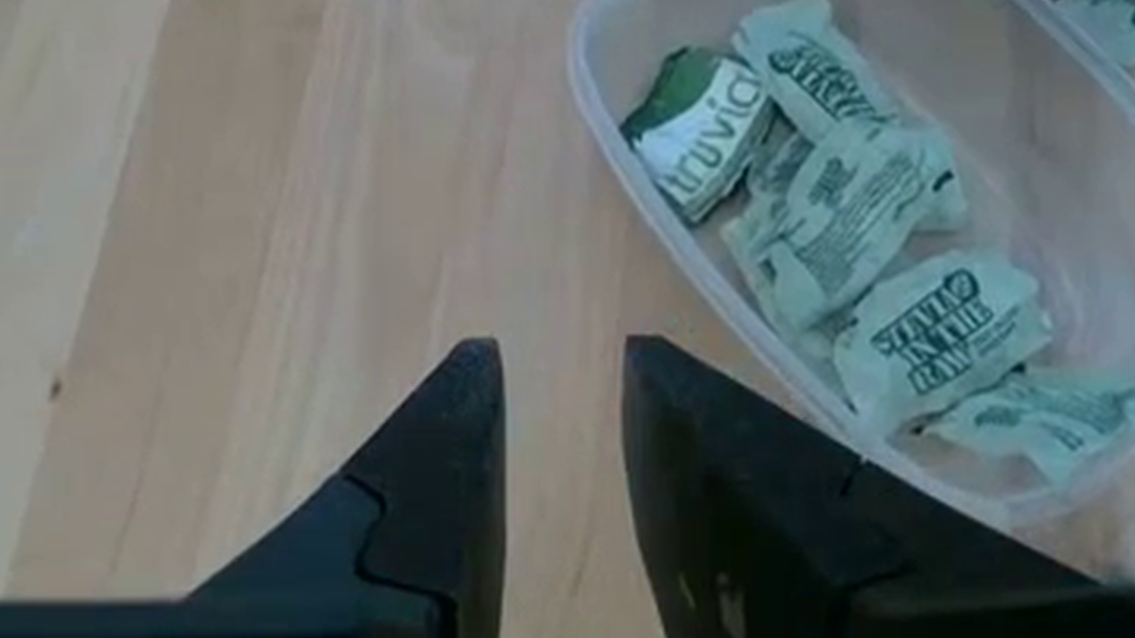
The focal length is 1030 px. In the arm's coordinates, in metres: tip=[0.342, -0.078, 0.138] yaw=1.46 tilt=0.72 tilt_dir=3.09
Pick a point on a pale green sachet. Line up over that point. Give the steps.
Pale green sachet: pixel (943, 326)
Going straight down, the gripper lands at: (537, 489)
Gap right in the picture ≈ 0.096 m
Gap up in the picture ≈ 0.035 m
Picture right, in the arm's axes = (cos(yaw), sin(yaw)) = (cos(1.46), sin(1.46)) = (0.111, 0.994)
Picture up, in the arm's axes = (-sin(yaw), cos(yaw)) = (-0.994, 0.111)
Move = gap right * picture right + gap up * picture up = 0.096 * (0.111, 0.994) + 0.035 * (-0.994, 0.111) = (-0.024, 0.099) m
New position = tip + move = (0.342, -0.078) + (-0.024, 0.099) = (0.318, 0.021) m
Length of the move = sqrt((-0.024)^2 + 0.099^2) = 0.102 m
Lined up before the move (within 0.02 m)? 0.102 >= 0.02, so no
